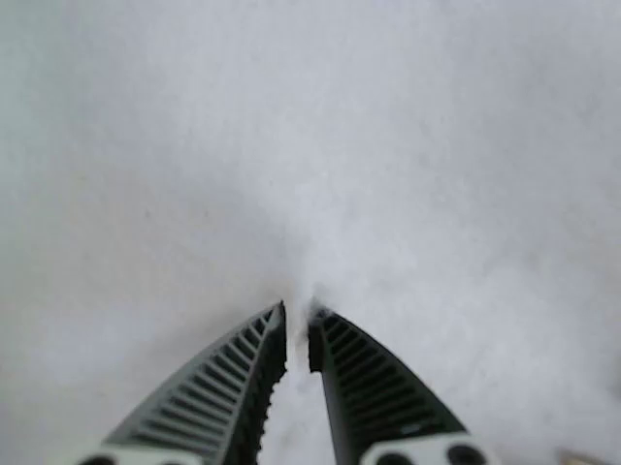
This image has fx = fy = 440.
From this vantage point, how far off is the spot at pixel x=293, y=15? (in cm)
13.6
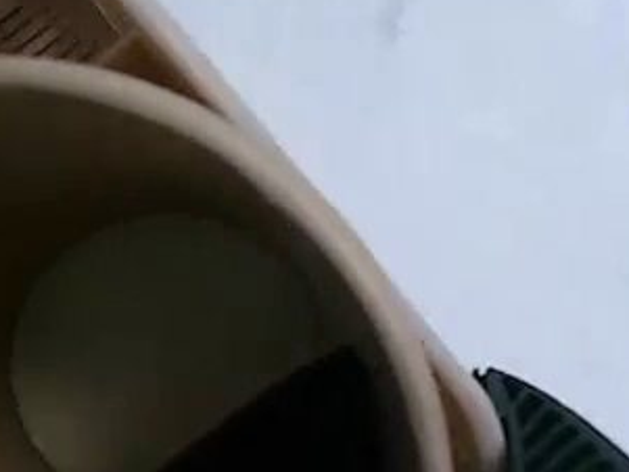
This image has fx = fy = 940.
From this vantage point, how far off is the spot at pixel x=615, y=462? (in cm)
10.5
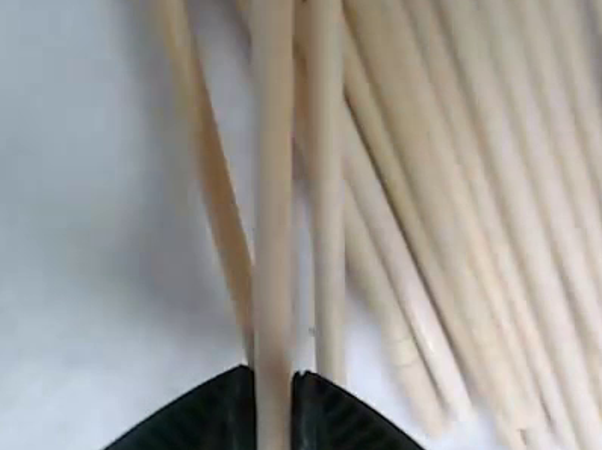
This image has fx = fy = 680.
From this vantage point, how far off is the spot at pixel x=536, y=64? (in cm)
13.8
